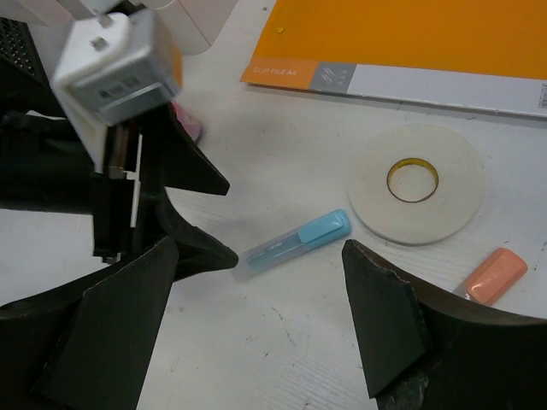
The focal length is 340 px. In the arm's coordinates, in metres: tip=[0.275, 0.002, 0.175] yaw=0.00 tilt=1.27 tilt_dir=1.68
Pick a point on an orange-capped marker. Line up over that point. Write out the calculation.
Orange-capped marker: at (491, 275)
Going straight down, the gripper lands at: (328, 292)
Offset right in the picture ~ 0.123 m
Offset up in the picture ~ 0.005 m
Picture right, in the arm's axes = (cos(yaw), sin(yaw)) = (cos(0.00), sin(0.00)) = (1.000, 0.000)
Picture up, in the arm's axes = (-sin(yaw), cos(yaw)) = (0.000, 1.000)
Move = offset right * picture right + offset up * picture up = 0.123 * (1.000, 0.000) + 0.005 * (0.000, 1.000) = (0.123, 0.005) m
Goal = tip + move = (0.275, 0.002) + (0.123, 0.005) = (0.398, 0.007) m
Distance to move = sqrt(0.123**2 + 0.005**2) = 0.123 m
Lined up already (within 0.02 m)? 0.123 >= 0.02, so no
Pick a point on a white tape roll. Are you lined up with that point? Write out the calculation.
White tape roll: at (419, 184)
Going straight down, the gripper lands at: (328, 292)
Offset right in the picture ~ 0.085 m
Offset up in the picture ~ 0.088 m
Picture right, in the arm's axes = (cos(yaw), sin(yaw)) = (cos(0.00), sin(0.00)) = (1.000, 0.000)
Picture up, in the arm's axes = (-sin(yaw), cos(yaw)) = (0.000, 1.000)
Move = offset right * picture right + offset up * picture up = 0.085 * (1.000, 0.000) + 0.088 * (0.000, 1.000) = (0.085, 0.088) m
Goal = tip + move = (0.275, 0.002) + (0.085, 0.088) = (0.360, 0.090) m
Distance to move = sqrt(0.085**2 + 0.088**2) = 0.122 m
Lined up (within 0.02 m)? 0.122 >= 0.02, so no
